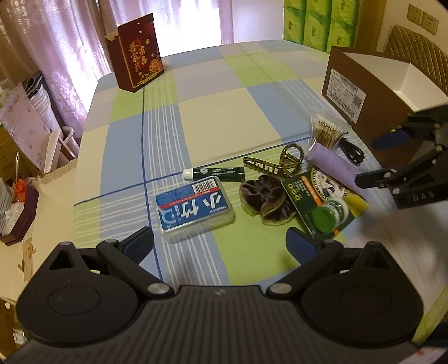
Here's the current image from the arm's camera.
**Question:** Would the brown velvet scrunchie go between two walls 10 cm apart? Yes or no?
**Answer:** Yes.

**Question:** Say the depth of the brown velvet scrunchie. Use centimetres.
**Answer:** 23.1

